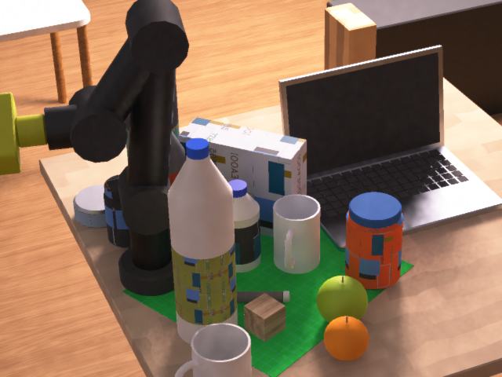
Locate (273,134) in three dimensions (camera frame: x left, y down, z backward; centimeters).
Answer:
(-3.5, -8.5, -190.7)

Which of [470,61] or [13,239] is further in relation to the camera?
[470,61]

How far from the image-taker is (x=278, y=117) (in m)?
2.26

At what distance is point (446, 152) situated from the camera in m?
2.12

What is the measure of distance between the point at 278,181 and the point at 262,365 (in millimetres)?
323

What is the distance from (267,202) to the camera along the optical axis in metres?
1.91

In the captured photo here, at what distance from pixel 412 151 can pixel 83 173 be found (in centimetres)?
57.7

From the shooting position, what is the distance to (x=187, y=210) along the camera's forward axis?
159.4 cm

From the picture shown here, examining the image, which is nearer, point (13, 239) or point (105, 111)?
point (105, 111)

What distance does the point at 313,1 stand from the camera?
4.39 meters

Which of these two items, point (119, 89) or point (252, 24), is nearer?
point (119, 89)

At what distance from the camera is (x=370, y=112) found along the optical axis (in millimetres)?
2056

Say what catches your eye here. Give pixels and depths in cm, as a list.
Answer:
- bottle [202,243]: 162.0 cm
- laptop [381,142]: 208.7 cm

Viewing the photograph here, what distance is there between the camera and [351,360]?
5.490 feet

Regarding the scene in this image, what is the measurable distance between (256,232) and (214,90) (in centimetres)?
204.3

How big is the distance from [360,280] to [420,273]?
105 mm

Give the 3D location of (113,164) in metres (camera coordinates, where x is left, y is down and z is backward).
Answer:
(0.244, -0.042, -2.139)

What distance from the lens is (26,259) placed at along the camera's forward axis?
10.203 feet
